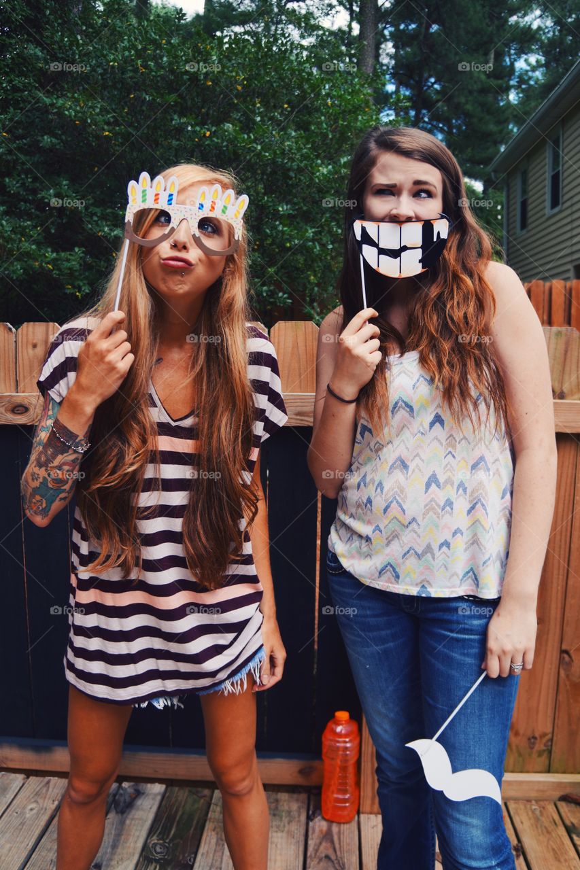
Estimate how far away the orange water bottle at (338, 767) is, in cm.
228.5
